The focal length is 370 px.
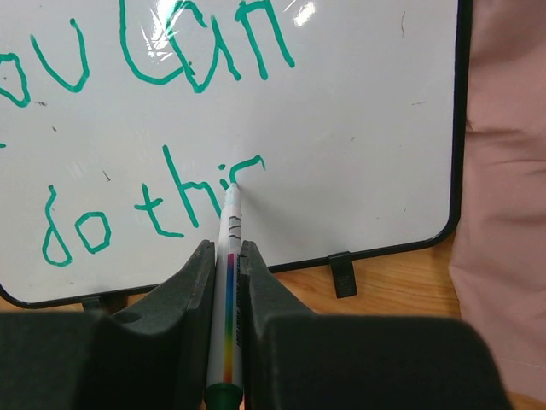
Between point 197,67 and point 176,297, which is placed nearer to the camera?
point 176,297

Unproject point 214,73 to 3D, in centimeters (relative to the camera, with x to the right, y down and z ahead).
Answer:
(-2.8, -6.3, 17.4)

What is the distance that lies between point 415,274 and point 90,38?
0.764ft

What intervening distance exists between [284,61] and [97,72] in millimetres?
90

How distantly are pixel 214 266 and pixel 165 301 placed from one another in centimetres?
3.6

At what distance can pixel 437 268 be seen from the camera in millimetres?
249

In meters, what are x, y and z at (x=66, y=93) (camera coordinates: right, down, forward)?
(-0.103, -0.056, 0.174)

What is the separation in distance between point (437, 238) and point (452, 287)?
41 millimetres

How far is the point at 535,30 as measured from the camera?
180mm

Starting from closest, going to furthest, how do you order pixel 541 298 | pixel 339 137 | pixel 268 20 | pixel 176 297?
1. pixel 176 297
2. pixel 268 20
3. pixel 339 137
4. pixel 541 298

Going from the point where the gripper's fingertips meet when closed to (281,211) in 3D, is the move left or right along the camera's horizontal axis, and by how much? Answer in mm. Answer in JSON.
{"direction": "right", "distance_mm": 22}

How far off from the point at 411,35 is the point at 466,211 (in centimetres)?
10.1

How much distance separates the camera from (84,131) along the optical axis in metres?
0.184

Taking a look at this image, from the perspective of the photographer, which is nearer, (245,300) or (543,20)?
(245,300)

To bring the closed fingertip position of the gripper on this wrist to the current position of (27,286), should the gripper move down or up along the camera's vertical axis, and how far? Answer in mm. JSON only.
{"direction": "down", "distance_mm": 36}

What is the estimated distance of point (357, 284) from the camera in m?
0.250

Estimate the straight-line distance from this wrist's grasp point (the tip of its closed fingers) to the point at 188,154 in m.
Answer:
0.070

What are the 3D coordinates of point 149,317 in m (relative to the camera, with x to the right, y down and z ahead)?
(-0.025, 0.023, 0.072)

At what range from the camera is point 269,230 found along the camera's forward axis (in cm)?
21.7

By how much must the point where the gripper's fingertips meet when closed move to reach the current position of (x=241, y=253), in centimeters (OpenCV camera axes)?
(0.6, -0.2, -2.1)

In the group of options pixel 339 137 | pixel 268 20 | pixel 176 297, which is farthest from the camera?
pixel 339 137

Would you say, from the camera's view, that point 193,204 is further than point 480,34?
Yes

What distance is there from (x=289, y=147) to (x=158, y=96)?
0.234 feet

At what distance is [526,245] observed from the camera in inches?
8.36

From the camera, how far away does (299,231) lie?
21.9 centimetres

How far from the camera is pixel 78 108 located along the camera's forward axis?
0.585 feet

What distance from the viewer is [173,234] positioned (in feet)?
0.711
